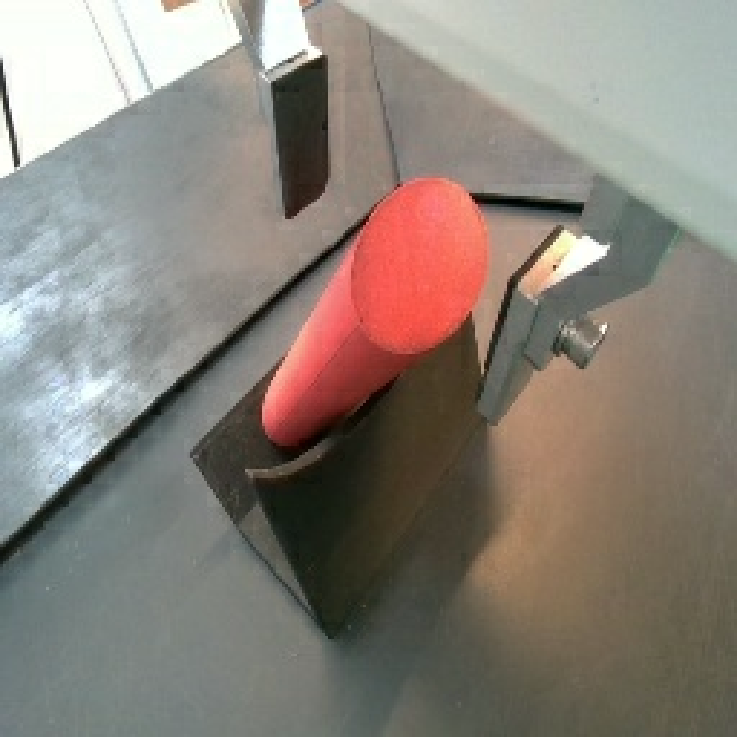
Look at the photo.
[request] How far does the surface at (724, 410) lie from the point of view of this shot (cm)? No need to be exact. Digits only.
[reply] 20
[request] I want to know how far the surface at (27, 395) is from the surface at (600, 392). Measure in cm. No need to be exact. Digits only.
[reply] 38
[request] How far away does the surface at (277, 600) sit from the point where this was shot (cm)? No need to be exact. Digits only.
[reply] 21
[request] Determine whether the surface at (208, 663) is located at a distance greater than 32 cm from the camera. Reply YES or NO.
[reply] NO.
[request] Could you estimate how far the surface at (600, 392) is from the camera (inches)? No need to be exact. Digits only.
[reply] 9
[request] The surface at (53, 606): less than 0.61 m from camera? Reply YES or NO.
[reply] YES.
